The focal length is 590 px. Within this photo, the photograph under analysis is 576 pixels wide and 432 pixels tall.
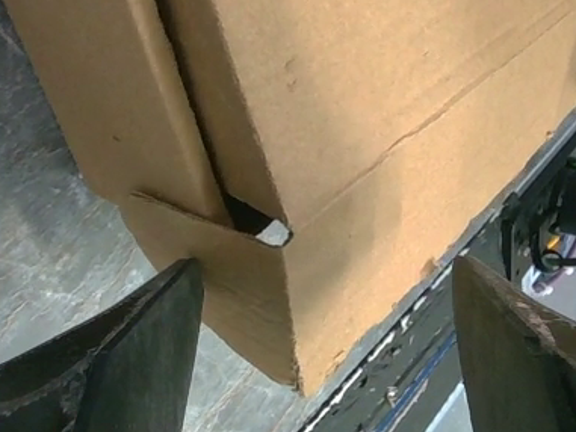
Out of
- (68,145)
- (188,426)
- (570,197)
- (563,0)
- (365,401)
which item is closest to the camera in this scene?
(68,145)

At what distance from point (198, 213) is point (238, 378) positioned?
14.7cm

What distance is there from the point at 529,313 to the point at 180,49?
77 millimetres

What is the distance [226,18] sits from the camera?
96 mm

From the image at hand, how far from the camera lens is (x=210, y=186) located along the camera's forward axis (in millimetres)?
124

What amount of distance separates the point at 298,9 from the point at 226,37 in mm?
18

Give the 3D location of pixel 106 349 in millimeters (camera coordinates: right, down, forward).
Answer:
(-27, 20, 92)

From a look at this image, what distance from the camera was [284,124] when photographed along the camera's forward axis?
0.363 ft

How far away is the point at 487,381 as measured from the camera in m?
0.112

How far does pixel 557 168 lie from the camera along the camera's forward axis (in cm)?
48.0

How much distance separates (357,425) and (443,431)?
0.133m

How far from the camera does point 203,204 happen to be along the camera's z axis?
126mm

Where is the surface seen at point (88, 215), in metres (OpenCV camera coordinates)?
(-0.060, 0.000, 0.184)

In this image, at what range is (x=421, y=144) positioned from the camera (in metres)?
0.149

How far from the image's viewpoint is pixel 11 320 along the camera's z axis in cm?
17.6

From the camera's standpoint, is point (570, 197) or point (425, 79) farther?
point (570, 197)

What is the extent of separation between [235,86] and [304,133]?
0.063ft

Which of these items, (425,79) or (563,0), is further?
(563,0)

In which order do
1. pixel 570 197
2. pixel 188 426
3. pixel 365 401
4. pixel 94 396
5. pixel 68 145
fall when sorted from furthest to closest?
pixel 570 197 → pixel 365 401 → pixel 188 426 → pixel 68 145 → pixel 94 396

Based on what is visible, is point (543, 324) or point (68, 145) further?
point (68, 145)

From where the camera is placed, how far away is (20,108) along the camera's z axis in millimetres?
160

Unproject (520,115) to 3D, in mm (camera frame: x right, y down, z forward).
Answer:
(81, -35, 199)

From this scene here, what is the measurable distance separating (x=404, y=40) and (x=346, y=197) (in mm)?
38
